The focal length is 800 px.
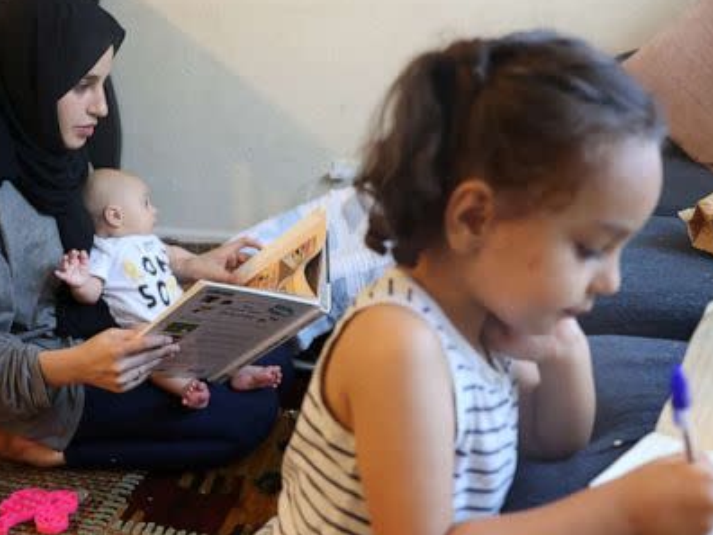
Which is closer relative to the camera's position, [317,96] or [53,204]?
[53,204]

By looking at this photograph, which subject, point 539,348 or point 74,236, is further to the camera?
point 74,236

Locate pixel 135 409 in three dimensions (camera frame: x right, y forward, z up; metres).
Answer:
(-0.39, 1.37, -0.25)

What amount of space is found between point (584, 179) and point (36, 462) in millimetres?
1146

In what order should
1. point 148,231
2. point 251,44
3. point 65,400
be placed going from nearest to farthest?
1. point 65,400
2. point 148,231
3. point 251,44

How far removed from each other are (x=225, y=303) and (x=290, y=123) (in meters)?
1.48

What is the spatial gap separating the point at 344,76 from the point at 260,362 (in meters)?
1.12

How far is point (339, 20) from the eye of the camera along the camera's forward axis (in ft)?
7.74

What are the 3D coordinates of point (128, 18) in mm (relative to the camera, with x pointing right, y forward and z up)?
(-714, 2481, 778)

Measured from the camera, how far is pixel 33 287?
52.6 inches

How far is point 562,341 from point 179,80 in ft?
6.56

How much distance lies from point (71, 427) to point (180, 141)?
140 centimetres

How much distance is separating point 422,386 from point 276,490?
84cm

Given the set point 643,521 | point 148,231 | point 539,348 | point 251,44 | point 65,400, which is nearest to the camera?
point 643,521

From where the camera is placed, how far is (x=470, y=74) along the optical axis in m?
0.63

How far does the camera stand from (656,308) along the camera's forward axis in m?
1.31

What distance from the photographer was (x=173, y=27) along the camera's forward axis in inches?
96.8

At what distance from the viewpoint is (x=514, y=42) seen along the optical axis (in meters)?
0.65

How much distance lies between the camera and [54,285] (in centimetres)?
139

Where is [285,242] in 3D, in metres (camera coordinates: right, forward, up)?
(-0.12, 1.30, 0.04)

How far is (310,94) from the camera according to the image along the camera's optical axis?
2452mm

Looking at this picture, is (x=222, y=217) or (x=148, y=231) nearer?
(x=148, y=231)

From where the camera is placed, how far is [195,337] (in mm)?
1201
